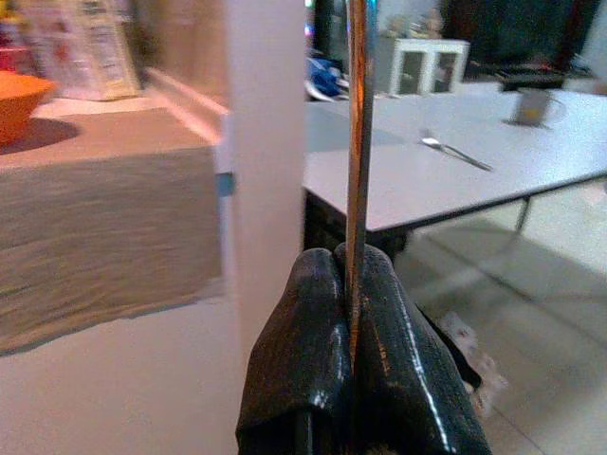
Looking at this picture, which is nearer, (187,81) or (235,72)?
(235,72)

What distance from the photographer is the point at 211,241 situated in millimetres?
487

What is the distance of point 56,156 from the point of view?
1.255ft

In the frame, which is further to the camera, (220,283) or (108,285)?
(220,283)

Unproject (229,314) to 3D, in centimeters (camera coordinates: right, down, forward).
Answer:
(-11.0, 13.0, 56.6)

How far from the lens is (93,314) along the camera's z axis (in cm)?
45.8

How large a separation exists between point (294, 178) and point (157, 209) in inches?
6.82

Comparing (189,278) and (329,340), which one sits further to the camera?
(189,278)

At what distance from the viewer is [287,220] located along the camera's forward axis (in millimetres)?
529

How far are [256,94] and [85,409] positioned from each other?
0.47 metres

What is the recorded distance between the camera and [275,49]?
415 millimetres

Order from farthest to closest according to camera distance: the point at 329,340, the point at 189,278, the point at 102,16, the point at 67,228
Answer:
the point at 102,16 → the point at 189,278 → the point at 67,228 → the point at 329,340

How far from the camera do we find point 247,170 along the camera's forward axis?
465 mm

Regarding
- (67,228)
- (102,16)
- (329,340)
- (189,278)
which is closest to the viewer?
(329,340)

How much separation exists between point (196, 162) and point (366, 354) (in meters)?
0.40

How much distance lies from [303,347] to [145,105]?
2.338ft

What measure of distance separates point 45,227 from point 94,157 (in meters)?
0.09

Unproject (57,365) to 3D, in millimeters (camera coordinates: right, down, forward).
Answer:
(-303, 172, 470)

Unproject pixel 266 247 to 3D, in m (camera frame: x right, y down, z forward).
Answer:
(-0.052, 0.030, 0.533)

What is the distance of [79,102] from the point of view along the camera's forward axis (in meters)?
0.66

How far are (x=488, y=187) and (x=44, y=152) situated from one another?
594 millimetres

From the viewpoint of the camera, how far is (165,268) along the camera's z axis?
1.553 feet

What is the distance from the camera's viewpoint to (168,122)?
1.715 ft
